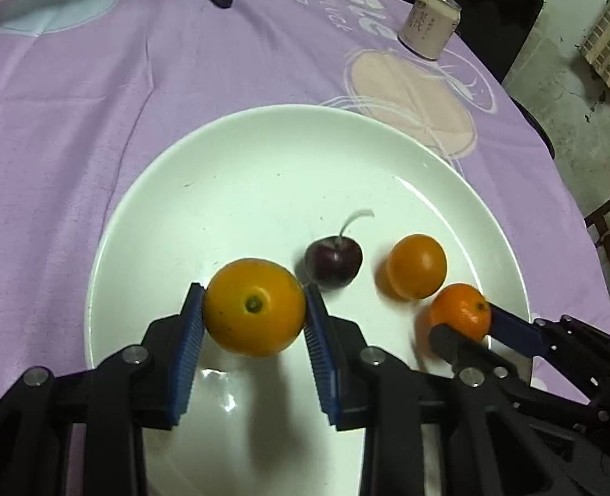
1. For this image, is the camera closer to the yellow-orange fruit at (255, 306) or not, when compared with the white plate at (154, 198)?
Yep
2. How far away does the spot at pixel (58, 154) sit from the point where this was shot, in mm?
About 163 millimetres
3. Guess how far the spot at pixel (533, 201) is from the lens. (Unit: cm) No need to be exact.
About 31 centimetres
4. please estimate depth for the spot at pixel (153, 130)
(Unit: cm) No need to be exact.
About 19 centimetres
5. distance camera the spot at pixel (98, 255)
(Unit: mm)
About 118 millimetres
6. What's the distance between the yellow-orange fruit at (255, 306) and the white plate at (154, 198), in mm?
About 82 millimetres
